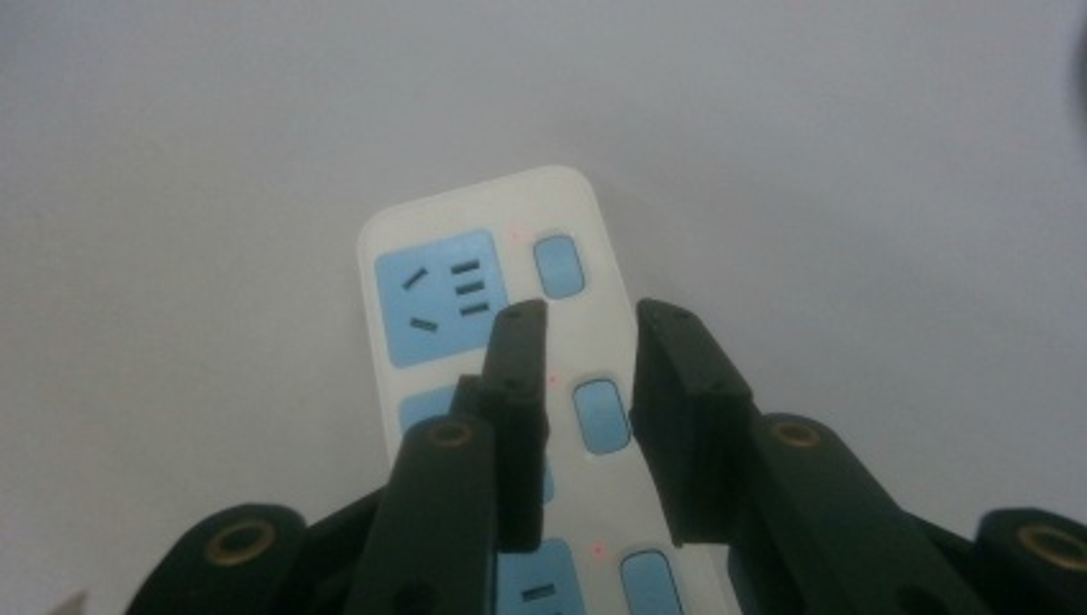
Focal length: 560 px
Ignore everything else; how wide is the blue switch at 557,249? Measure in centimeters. 1.1 cm
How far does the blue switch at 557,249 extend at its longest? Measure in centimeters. 1.8 cm
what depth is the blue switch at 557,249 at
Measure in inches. 6.1 in
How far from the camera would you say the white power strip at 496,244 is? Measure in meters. 0.157 m
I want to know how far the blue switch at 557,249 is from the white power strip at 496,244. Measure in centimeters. 1.7 cm
